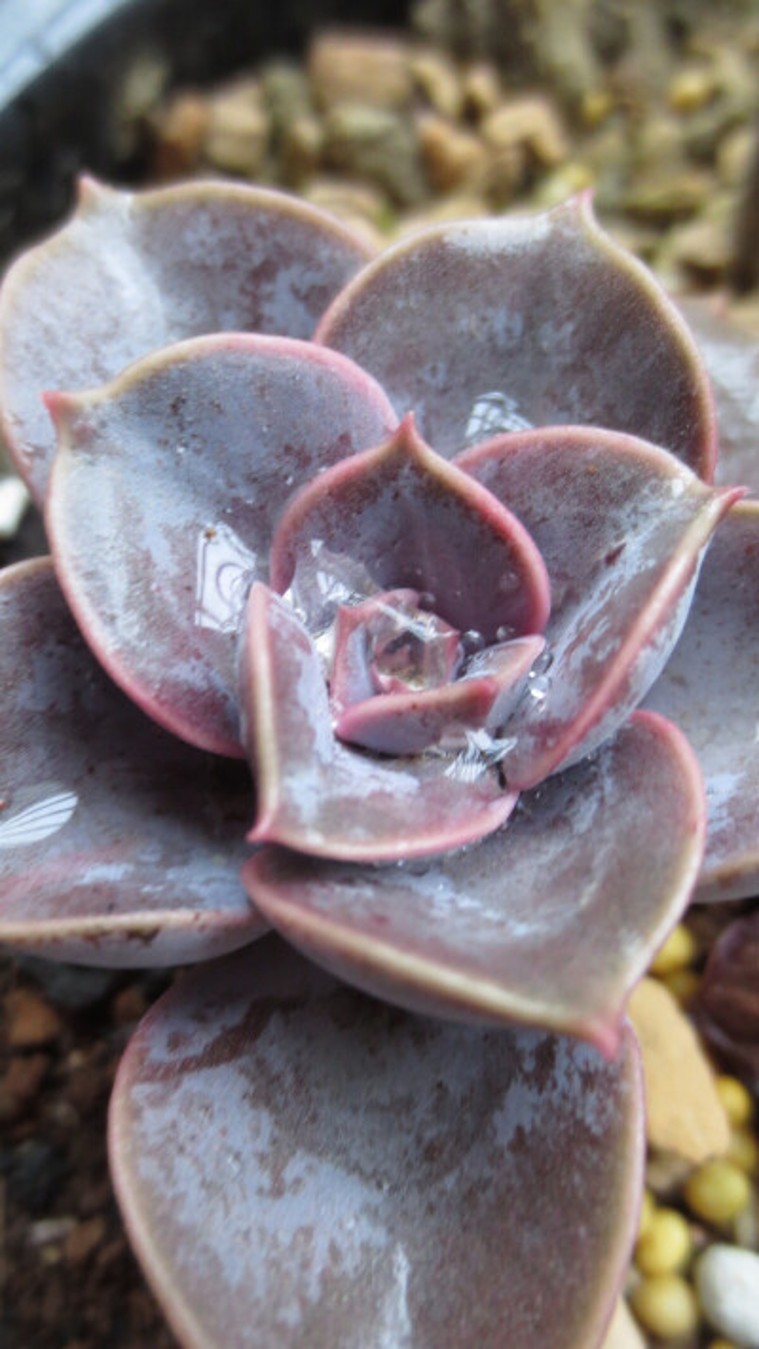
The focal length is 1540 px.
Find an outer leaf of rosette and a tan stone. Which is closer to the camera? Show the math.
Outer leaf of rosette: at (517, 896), depth ≈ 10.7 cm
Tan stone: at (676, 1078), depth ≈ 14.9 cm
Depths: 10.7 < 14.9
Closer to the camera: outer leaf of rosette
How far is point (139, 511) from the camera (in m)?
0.117
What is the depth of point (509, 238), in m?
0.129
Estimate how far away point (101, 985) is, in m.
0.149
